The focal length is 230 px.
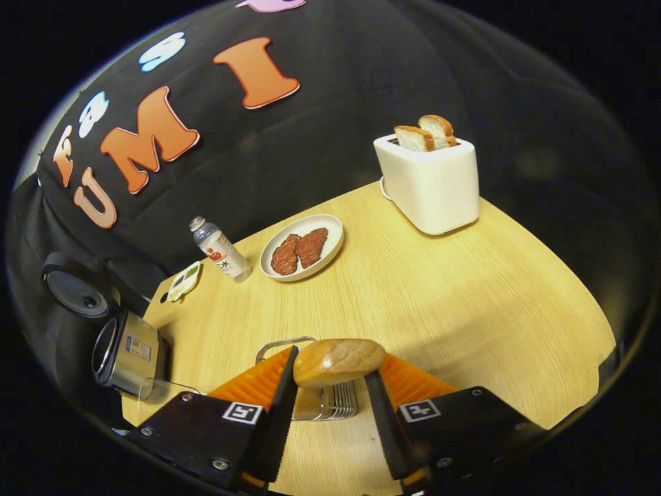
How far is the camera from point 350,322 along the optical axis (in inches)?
11.36

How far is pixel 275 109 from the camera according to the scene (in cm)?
46.1

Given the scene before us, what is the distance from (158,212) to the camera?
605mm

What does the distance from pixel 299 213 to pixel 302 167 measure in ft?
0.513

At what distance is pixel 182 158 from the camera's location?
1.650 feet

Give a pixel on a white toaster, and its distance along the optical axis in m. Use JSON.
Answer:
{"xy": [433, 183], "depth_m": 0.271}

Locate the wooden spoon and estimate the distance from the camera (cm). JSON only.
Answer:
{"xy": [339, 361], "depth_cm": 9.5}

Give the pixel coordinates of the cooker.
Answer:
(127, 352)

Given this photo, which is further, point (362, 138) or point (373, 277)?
point (362, 138)

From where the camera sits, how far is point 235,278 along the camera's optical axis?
482mm

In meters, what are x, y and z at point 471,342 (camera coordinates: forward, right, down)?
(0.189, 0.160, 0.120)

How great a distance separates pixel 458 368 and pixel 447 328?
0.059m

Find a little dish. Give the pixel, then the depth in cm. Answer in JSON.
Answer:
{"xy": [183, 281], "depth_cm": 61.4}

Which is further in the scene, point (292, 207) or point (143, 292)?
point (143, 292)

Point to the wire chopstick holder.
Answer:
(281, 342)

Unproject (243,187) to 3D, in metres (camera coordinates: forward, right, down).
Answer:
(0.607, -0.262, -0.208)

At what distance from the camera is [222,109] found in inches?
16.99

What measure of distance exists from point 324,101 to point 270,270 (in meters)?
0.506

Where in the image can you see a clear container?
(165, 393)

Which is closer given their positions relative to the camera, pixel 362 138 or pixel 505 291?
pixel 505 291

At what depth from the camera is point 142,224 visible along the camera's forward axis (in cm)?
62.3

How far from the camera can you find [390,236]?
0.400 metres

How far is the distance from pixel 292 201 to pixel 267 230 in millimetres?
125
